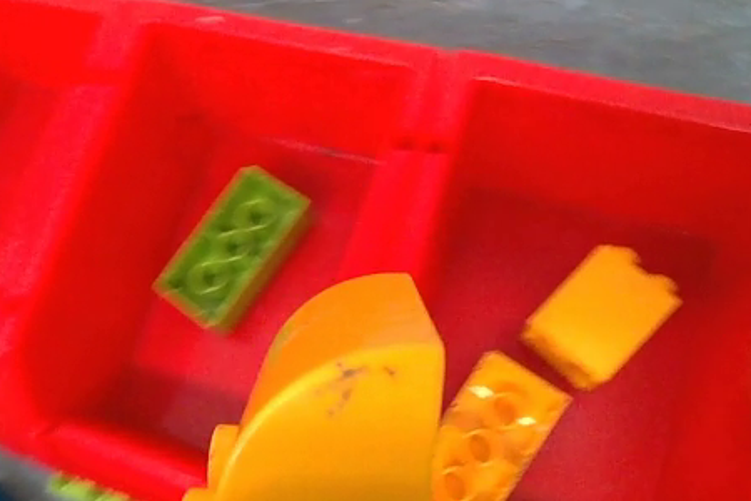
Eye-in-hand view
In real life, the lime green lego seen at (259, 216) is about 66 mm long.
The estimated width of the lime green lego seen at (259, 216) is 37 mm.
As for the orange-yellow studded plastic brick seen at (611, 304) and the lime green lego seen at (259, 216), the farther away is the lime green lego.
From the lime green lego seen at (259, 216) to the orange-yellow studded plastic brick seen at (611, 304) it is 141 mm.
